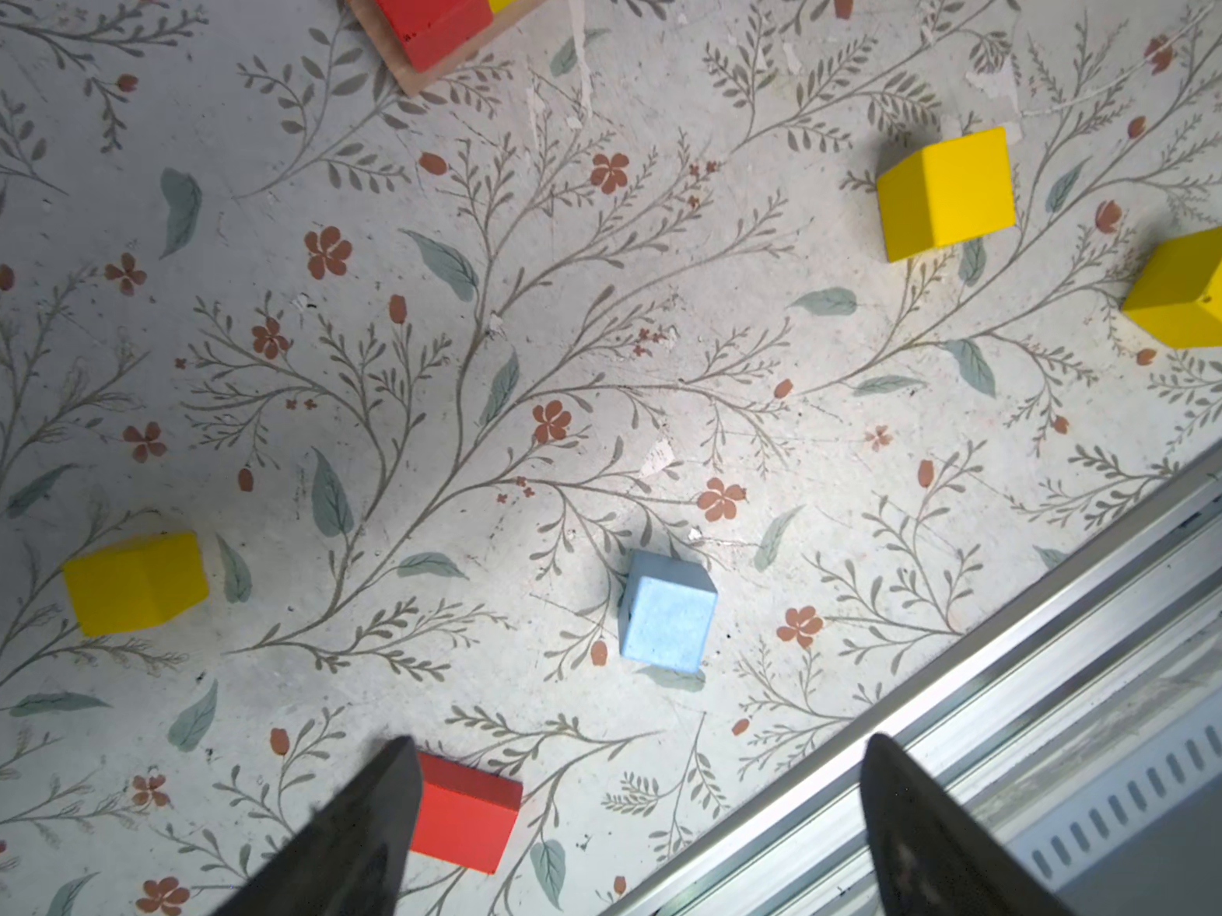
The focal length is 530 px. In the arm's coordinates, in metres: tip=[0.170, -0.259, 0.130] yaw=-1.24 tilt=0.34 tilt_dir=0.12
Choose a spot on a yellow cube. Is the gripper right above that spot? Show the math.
Yellow cube: pixel (1216, 280)
Going straight down, the gripper lands at: (611, 559)
Offset right in the image ≈ 0.216 m
Offset up in the image ≈ 0.100 m
Image right, in the arm's axes = (cos(yaw), sin(yaw)) = (cos(-1.24), sin(-1.24)) = (0.325, -0.946)
Image up, in the arm's axes = (-sin(yaw), cos(yaw)) = (0.946, 0.325)
Move = offset right * image right + offset up * image up = 0.216 * (0.325, -0.946) + 0.100 * (0.946, 0.325) = (0.165, -0.172) m
New position = tip + move = (0.170, -0.259) + (0.165, -0.172) = (0.335, -0.431) m
Distance to move = sqrt(0.165^2 + (-0.172)^2) = 0.238 m
Lined up (within 0.02 m)? 0.238 >= 0.02, so no
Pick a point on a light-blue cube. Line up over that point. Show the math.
Light-blue cube: pixel (667, 610)
Going straight down, the gripper lands at: (611, 559)
Offset right in the image ≈ 0.019 m
Offset up in the image ≈ -0.010 m
Image right, in the arm's axes = (cos(yaw), sin(yaw)) = (cos(-1.24), sin(-1.24)) = (0.325, -0.946)
Image up, in the arm's axes = (-sin(yaw), cos(yaw)) = (0.946, 0.325)
Move = offset right * image right + offset up * image up = 0.019 * (0.325, -0.946) + (-0.010) * (0.946, 0.325) = (-0.003, -0.021) m
New position = tip + move = (0.170, -0.259) + (-0.003, -0.021) = (0.167, -0.280) m
Distance to move = sqrt((-0.003)^2 + (-0.021)^2) = 0.021 m
Lined up before the move (within 0.02 m)? 0.021 >= 0.02, so no
